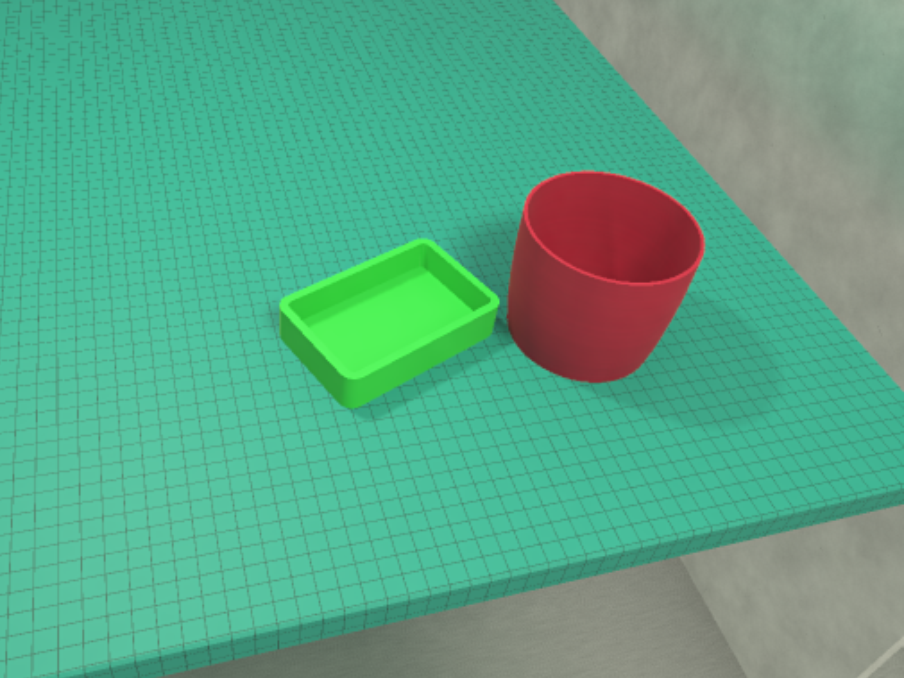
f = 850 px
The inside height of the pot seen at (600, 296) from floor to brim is 4.2 inches.
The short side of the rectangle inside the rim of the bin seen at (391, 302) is 3.3 inches.
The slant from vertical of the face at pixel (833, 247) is 0 deg.
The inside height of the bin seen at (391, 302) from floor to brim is 1.0 inches.
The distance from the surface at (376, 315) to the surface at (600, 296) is 7.1 inches.
